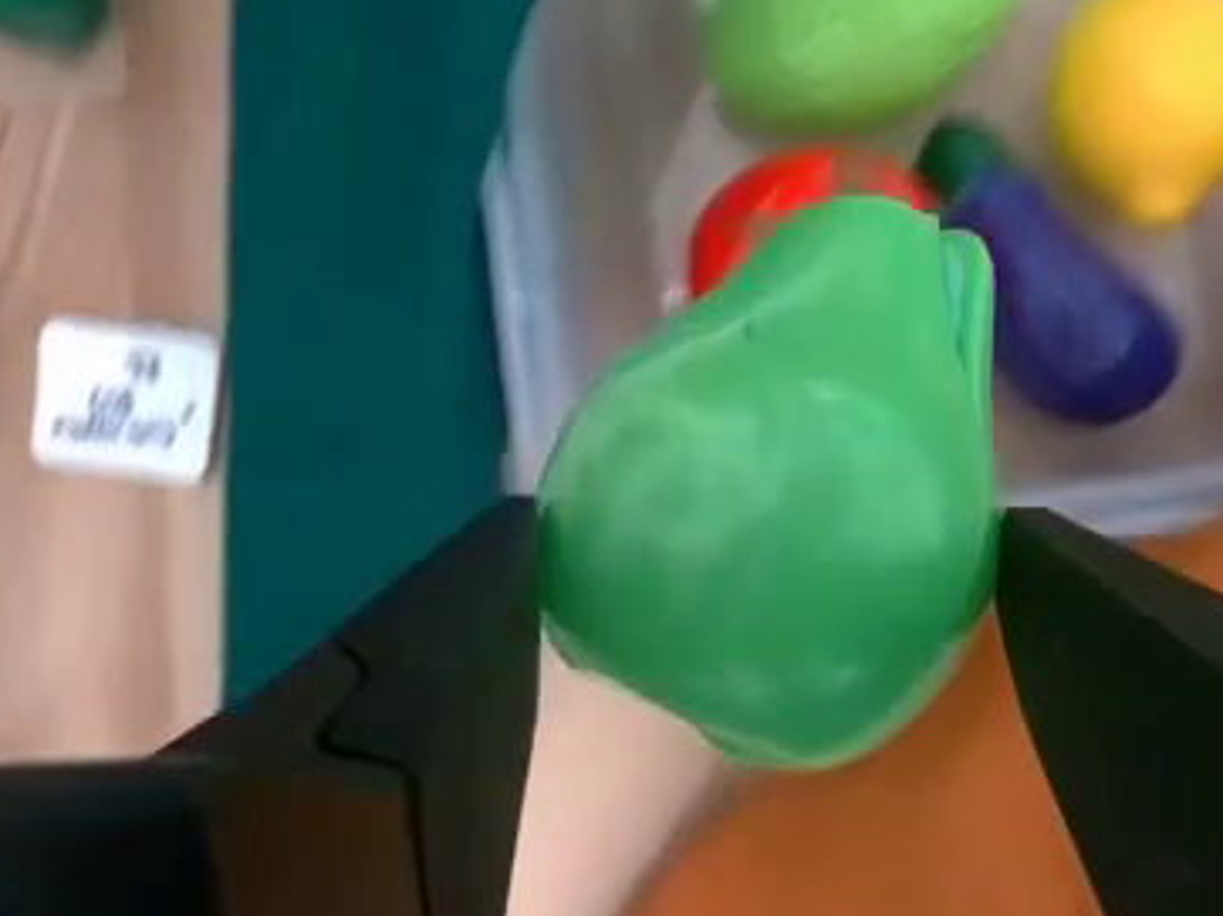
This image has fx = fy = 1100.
please estimate depth for the pear 10.0 cm.
How much jaw opening does the pear require? 4.4 cm.
